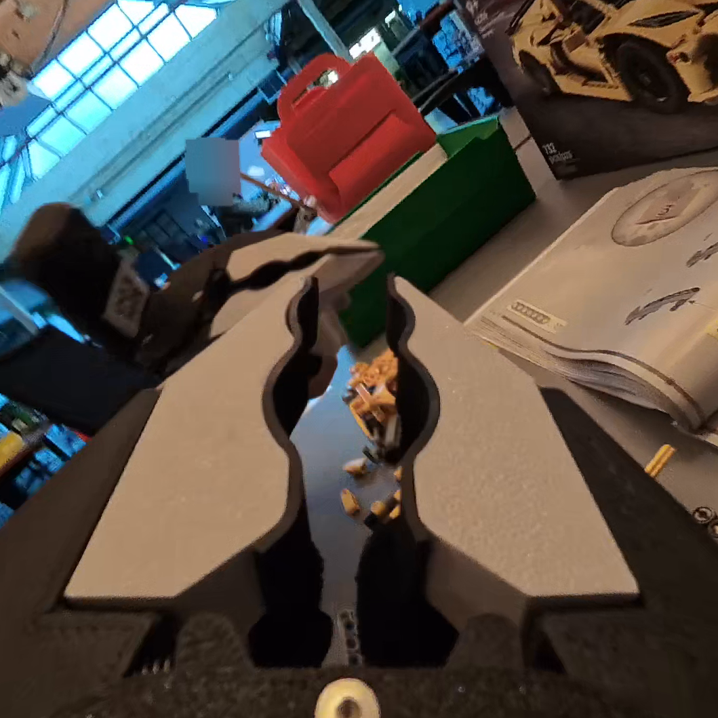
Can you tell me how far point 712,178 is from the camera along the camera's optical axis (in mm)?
390

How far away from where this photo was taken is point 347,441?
18.60 inches

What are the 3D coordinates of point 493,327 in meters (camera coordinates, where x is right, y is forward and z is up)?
(0.109, 0.444, 0.027)

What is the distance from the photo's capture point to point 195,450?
8.3 centimetres

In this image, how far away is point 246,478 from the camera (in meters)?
0.079

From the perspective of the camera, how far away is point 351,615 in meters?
0.307

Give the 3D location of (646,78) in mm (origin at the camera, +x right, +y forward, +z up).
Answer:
(226, 423, 222)

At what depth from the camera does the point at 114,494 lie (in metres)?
0.076

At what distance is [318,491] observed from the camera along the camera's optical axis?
44.3 centimetres

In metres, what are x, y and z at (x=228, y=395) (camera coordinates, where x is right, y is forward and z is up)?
(-0.022, 0.093, -0.006)

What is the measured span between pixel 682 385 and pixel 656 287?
9.0cm

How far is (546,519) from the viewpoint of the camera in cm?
7.3

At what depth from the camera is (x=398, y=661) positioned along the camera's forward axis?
26.3 centimetres
